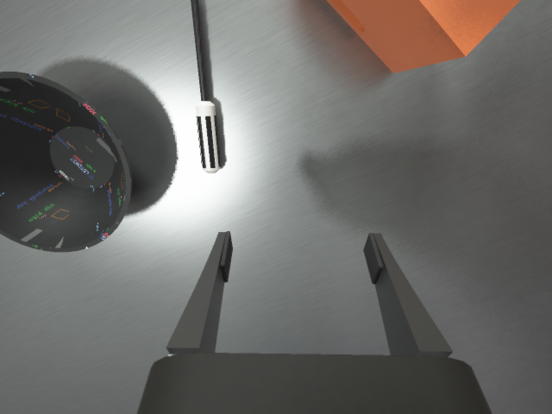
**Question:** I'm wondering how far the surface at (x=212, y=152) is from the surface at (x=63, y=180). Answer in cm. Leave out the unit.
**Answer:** 12.6

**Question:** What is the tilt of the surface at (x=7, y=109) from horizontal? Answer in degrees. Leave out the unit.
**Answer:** 55

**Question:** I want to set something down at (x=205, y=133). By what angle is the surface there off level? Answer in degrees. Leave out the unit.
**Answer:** 5

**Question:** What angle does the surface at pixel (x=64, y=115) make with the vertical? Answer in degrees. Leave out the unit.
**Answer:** 40

